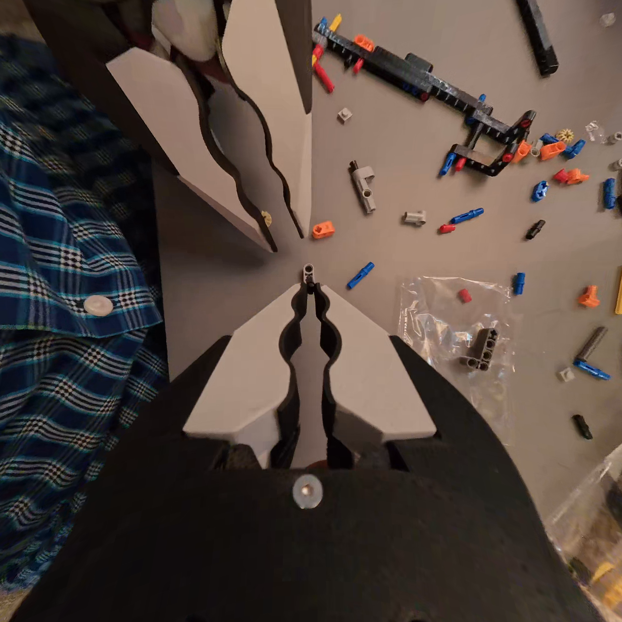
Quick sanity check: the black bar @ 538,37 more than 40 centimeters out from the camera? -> No
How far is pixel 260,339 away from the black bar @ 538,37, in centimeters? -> 32.5 centimeters
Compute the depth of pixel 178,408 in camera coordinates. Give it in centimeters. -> 6.9 centimeters
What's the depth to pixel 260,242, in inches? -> 6.3 inches
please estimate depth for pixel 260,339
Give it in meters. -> 0.092 meters
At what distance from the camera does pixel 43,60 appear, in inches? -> 7.8 inches
